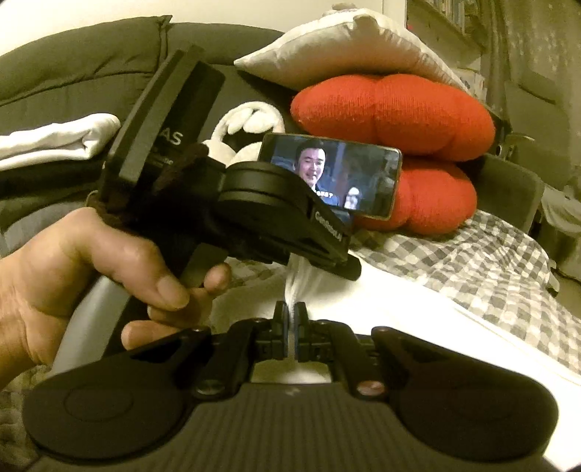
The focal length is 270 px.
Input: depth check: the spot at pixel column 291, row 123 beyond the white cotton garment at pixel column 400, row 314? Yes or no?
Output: Yes.
